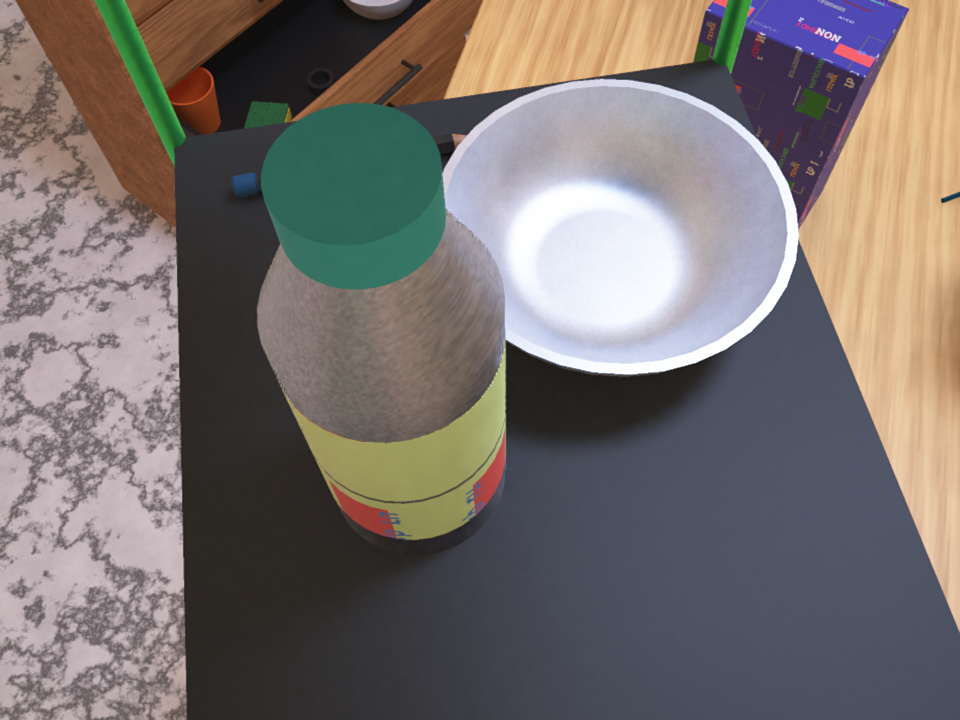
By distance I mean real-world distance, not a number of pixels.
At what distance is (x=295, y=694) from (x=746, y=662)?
0.392 feet

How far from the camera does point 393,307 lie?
16.4cm

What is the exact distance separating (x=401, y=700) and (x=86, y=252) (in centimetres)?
172.0

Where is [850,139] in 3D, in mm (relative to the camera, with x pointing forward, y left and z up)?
(718, -286, 170)

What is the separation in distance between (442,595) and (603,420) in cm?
7.1

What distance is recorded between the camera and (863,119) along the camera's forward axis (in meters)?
0.727

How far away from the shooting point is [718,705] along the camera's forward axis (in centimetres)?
24.1

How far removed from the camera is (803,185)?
60.8 centimetres

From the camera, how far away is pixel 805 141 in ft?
1.899

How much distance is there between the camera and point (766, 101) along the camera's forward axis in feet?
1.878

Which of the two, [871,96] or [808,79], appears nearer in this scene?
[808,79]

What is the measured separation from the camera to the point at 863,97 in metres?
0.581

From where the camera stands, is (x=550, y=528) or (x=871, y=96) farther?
(x=871, y=96)

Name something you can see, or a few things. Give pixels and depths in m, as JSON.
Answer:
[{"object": "bottle", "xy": [385, 328], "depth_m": 0.167}]

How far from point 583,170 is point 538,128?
0.071 feet

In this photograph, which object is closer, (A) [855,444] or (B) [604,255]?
(A) [855,444]

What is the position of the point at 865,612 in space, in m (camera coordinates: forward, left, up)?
(0.251, -0.104, -0.068)

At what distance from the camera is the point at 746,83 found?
571 millimetres
